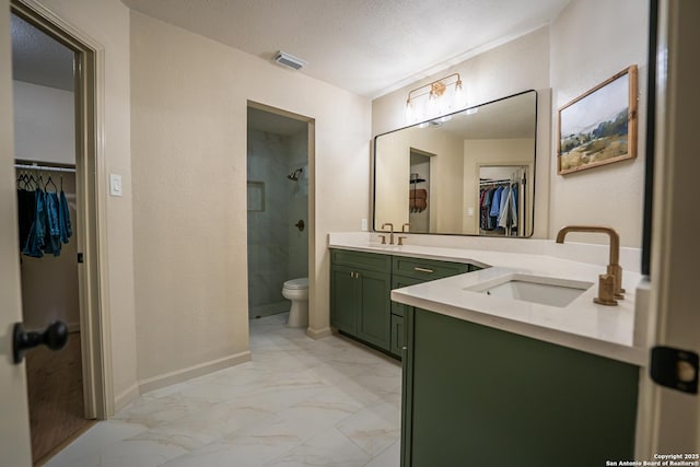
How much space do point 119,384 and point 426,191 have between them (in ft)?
8.64

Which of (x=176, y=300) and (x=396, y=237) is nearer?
(x=176, y=300)

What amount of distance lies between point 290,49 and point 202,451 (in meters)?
2.65

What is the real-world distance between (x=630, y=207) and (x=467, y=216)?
3.68ft

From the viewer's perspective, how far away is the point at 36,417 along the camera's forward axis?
162 cm

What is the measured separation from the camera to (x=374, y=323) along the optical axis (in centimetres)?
246

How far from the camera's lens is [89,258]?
1.59 meters

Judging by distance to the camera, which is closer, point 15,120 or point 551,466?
point 551,466

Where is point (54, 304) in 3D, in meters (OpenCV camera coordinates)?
(-2.93, 0.70, 2.87)

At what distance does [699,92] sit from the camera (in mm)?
380

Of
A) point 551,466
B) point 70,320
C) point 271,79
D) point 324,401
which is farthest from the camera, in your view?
point 70,320

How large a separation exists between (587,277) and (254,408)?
6.30ft

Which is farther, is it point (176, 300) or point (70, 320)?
point (70, 320)

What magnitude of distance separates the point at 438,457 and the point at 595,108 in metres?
1.82

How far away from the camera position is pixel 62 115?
2764 mm

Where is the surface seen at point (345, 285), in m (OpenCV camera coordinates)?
(-0.05, 0.50, 2.74)

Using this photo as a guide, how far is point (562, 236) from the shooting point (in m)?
1.00

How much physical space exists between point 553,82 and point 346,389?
2469 millimetres

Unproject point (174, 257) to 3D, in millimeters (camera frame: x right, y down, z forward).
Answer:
(-1220, 167, 2014)

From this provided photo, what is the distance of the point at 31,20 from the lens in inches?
50.3

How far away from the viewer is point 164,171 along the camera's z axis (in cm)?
195

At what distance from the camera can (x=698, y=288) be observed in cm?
39

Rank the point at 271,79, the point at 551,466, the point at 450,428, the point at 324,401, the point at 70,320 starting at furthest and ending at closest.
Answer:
the point at 70,320, the point at 271,79, the point at 324,401, the point at 450,428, the point at 551,466
